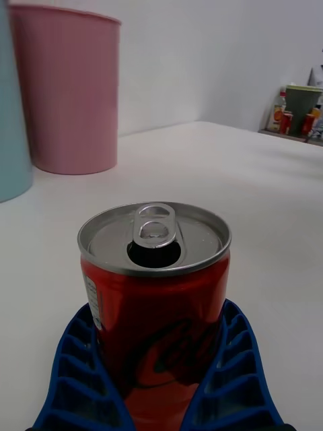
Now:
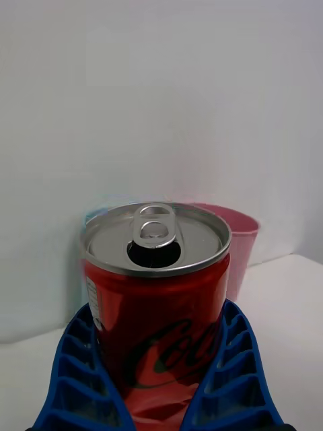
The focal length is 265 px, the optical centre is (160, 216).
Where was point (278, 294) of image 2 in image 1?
[177, 142]
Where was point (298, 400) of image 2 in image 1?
[180, 197]
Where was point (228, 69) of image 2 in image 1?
out of view
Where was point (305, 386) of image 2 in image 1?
[190, 189]
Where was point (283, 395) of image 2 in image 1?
[165, 196]
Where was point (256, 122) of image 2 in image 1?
out of view
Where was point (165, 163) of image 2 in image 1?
out of view
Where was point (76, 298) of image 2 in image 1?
out of view
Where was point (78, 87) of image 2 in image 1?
out of view
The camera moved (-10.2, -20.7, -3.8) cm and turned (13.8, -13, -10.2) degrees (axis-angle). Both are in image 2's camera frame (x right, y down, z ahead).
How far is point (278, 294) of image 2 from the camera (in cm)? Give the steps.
Same point in image 1: (177, 142)
Lens distortion: small
Without the rotation = (177, 142) rotated by (-13.8, 13, 10.2) degrees = (245, 215)
Disparity in y = 215 - 294 = -79 px
Pixels from centre = 215 - 216 = -1 px
Depth = (focal length · move down - pixels from centre · move ahead) / disparity = (265 · (-20.7) - (-1) · (-3.8)) / (-79) = (-5485.5 - 3.8) / (-79) = -5489.3 / (-79) = 69.5 cm
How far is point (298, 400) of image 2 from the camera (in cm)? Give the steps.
Same point in image 1: (180, 197)
Lens distortion: small
Without the rotation = (180, 197) rotated by (-13.8, 13, 10.2) degrees = (241, 272)
Disparity in y = 272 - 400 = -128 px
Pixels from centre = 272 - 216 = 56 px
Depth = (focal length · move down - pixels from centre · move ahead) / disparity = (265 · (-20.7) - 56 · (-3.8)) / (-128) = (-5485.5 - (-212.8)) / (-128) = -5272.7 / (-128) = 41.2 cm
